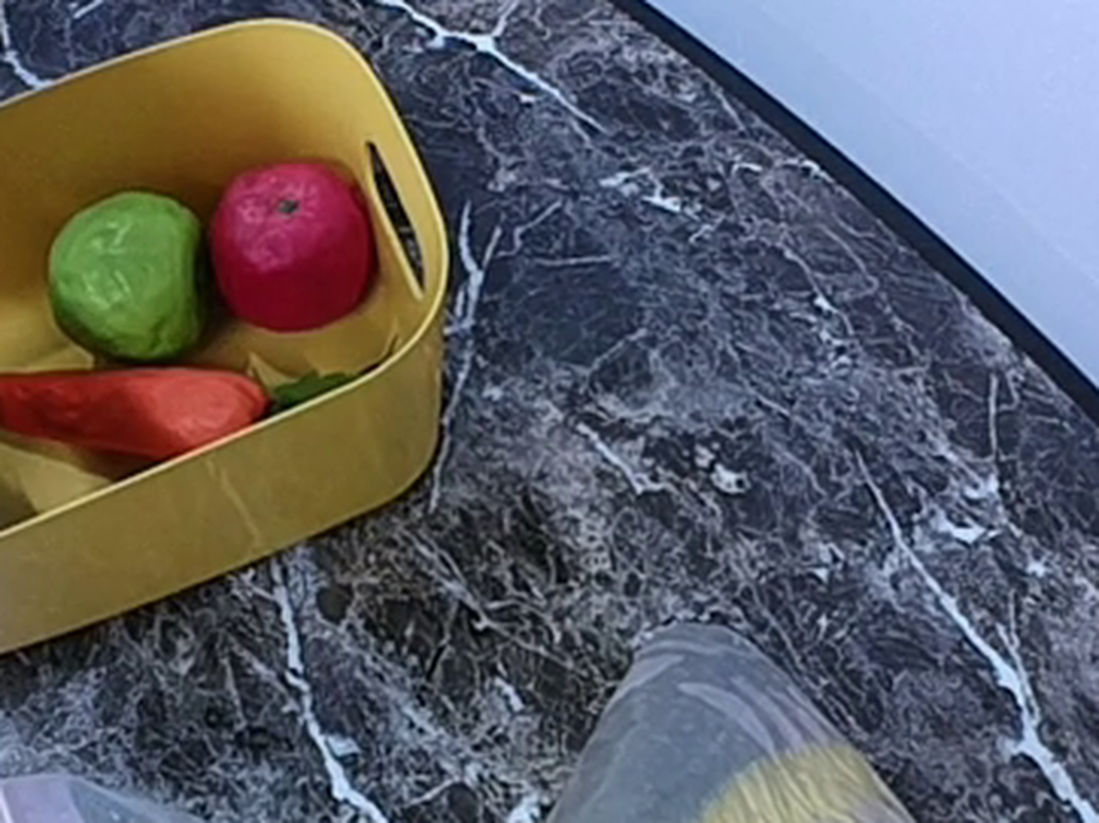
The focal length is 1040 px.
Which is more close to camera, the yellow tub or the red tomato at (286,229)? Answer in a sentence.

The yellow tub is in front.

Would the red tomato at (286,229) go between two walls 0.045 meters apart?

no

